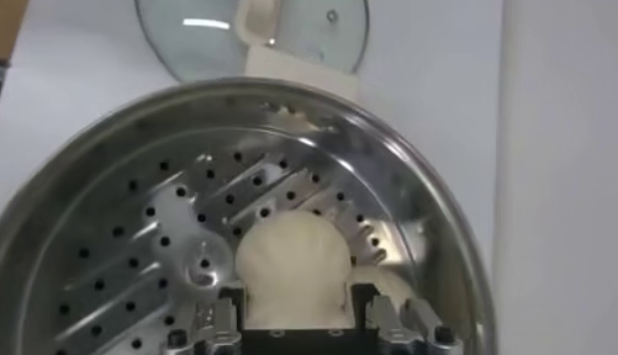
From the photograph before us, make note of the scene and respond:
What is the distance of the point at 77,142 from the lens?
198mm

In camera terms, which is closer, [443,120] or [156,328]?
[156,328]

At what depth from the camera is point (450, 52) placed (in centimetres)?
52.6

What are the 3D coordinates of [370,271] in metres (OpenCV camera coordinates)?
(0.044, 0.068, 0.294)

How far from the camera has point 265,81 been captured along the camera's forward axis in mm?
238

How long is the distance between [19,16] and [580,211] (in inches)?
53.61

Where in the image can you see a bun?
[294,264]

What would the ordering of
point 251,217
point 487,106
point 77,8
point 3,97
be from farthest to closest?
1. point 487,106
2. point 77,8
3. point 3,97
4. point 251,217

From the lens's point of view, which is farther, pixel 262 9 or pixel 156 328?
pixel 262 9

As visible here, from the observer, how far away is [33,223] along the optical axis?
20.4 cm

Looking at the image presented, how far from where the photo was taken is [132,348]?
24.9 cm

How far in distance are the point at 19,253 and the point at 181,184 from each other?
10.8 cm

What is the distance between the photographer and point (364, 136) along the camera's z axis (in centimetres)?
26.2

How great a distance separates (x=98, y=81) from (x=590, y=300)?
1.789ft

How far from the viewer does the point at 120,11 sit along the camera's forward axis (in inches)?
17.89

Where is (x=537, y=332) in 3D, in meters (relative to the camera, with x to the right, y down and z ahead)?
(0.240, 0.164, 0.439)

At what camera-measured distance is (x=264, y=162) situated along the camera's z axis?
305 millimetres

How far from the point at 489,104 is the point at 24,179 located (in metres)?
0.528
